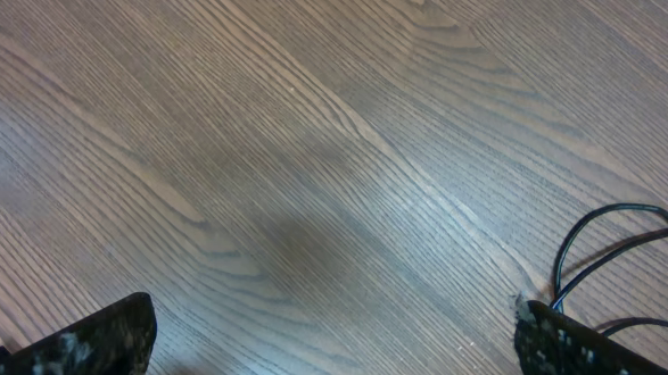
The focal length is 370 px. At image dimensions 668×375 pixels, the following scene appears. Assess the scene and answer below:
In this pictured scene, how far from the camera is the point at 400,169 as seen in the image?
0.328 m

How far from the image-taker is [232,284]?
0.329 metres

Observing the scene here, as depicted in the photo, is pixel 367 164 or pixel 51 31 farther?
pixel 51 31

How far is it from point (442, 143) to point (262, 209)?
170 millimetres

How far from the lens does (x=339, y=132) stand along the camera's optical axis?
33.3 cm

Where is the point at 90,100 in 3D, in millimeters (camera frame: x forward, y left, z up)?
(347, 227, 81)

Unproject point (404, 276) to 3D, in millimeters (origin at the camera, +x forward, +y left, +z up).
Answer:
(321, -61, -78)

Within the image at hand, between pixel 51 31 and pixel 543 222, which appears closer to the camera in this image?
pixel 543 222

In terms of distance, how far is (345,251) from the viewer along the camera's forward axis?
0.325 metres

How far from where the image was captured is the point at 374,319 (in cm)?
32.0

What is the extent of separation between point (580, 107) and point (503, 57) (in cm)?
8.2

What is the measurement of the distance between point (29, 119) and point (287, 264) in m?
0.279

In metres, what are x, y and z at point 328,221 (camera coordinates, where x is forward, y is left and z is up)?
(0.328, 0.005, -0.030)

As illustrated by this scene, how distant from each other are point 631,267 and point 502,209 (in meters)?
0.121

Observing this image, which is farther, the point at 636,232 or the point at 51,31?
the point at 51,31

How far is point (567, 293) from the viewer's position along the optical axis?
312 millimetres

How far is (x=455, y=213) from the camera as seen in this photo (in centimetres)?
32.3

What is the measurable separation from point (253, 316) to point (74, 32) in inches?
12.43

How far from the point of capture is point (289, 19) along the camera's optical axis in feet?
1.124

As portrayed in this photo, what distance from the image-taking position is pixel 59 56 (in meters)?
0.352

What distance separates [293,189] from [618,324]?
0.304 metres
